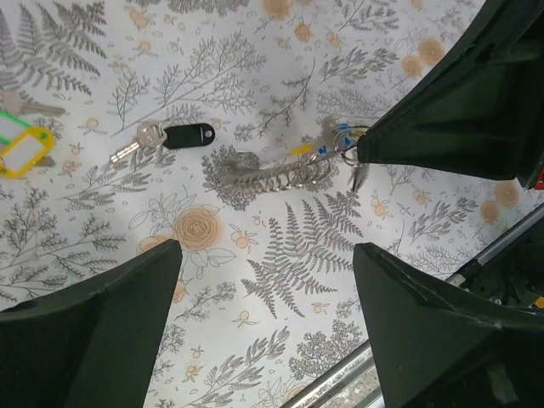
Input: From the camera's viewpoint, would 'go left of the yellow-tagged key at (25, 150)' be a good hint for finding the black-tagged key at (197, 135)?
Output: no
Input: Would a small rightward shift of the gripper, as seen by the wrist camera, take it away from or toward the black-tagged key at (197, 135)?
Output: away from
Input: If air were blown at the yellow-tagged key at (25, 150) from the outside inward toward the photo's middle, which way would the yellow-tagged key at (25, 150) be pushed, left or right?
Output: right
